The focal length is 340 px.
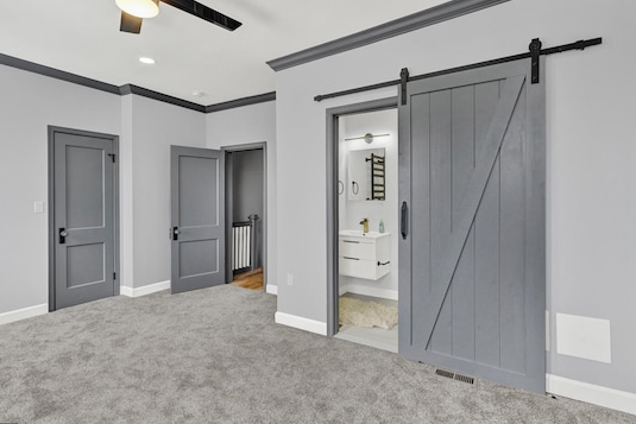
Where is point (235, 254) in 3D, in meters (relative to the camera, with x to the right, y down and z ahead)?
(-1.38, 0.71, 5.73)

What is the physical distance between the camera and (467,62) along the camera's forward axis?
2389 millimetres

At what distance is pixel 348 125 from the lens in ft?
14.6

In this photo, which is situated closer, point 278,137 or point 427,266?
point 427,266

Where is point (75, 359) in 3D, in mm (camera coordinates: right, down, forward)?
(-1923, 1163, 2722)

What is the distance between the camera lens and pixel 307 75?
3228mm

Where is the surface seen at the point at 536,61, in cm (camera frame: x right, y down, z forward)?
(141, -97, 212)

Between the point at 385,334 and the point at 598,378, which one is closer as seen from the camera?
the point at 598,378

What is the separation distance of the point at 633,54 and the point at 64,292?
18.0ft

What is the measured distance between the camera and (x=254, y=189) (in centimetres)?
607

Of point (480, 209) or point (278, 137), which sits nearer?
point (480, 209)

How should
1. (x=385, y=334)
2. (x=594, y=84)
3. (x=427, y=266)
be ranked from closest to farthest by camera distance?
(x=594, y=84)
(x=427, y=266)
(x=385, y=334)

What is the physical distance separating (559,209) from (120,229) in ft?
15.5

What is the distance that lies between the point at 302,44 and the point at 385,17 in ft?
2.68

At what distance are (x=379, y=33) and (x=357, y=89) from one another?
0.47 metres

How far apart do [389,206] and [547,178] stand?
224 centimetres

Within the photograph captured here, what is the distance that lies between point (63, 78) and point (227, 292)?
3241mm

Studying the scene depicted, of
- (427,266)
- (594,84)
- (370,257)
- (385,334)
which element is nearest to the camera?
(594,84)

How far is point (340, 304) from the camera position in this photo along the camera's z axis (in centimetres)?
403

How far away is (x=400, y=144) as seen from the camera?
2642 mm

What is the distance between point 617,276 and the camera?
2013mm

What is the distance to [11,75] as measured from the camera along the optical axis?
340 cm

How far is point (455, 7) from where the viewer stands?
93.1 inches
